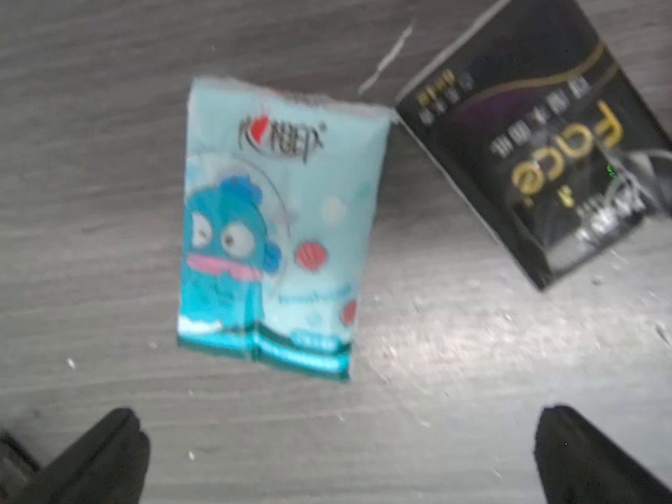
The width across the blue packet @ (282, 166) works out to 4.9 centimetres.
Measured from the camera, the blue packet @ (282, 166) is 10.4 centimetres away.
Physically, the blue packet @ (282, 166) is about 6.9 centimetres in length.
